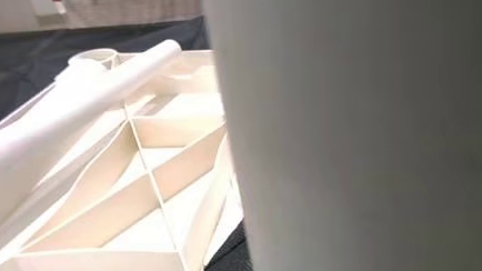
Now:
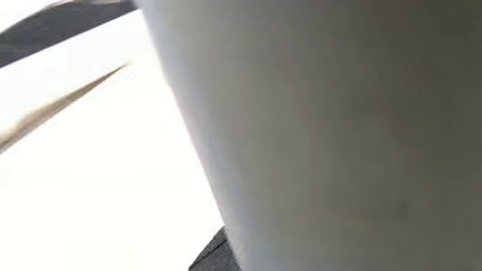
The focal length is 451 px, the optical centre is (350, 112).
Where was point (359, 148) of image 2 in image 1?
out of view
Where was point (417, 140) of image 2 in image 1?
out of view
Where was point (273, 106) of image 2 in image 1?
out of view
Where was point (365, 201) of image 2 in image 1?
out of view
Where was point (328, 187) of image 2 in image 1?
out of view
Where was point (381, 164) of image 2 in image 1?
out of view
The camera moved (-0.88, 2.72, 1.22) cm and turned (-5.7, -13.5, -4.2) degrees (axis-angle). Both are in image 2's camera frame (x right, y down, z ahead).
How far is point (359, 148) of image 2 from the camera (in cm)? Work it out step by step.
Match in image 1: out of view, so can't triangulate
Depth by eye ≈ 4.7 cm
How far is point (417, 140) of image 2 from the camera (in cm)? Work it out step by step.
Match in image 1: out of view, so can't triangulate
Depth by eye ≈ 4.6 cm
